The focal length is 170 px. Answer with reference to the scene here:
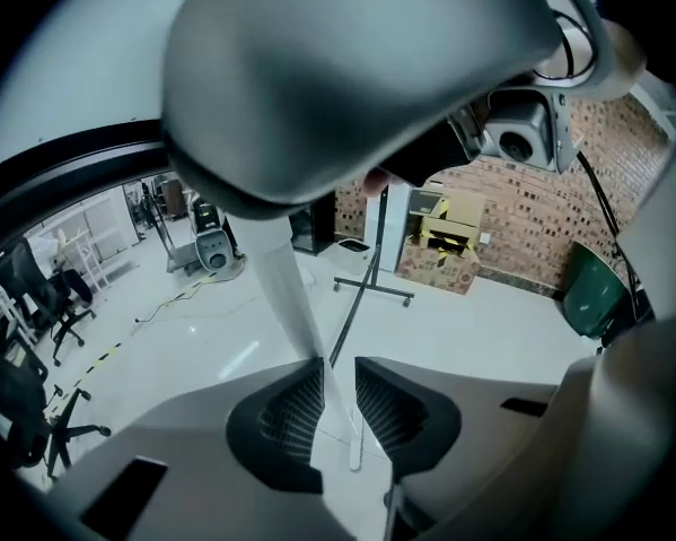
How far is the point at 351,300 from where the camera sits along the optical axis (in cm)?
120.5

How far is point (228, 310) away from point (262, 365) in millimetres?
532

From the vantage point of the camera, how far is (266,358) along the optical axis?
0.813 metres

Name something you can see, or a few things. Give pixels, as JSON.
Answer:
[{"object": "white handle", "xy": [288, 290]}]

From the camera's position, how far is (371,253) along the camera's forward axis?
1475 mm

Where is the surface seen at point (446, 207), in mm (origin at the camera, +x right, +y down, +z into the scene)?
(789, -459, 1074)

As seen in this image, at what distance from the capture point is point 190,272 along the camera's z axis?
141.6 centimetres

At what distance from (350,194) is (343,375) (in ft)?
5.322

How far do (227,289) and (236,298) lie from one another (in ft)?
0.546

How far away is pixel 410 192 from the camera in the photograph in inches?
45.00

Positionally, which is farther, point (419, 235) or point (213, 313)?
point (419, 235)

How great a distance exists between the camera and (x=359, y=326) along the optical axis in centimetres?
101.0

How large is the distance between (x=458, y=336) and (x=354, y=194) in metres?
1.552

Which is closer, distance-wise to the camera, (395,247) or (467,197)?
(467,197)

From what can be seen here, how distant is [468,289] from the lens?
1.294 m

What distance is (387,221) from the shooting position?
129.2 cm

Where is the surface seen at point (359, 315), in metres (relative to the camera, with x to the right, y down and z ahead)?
(0.139, 0.296, 1.087)
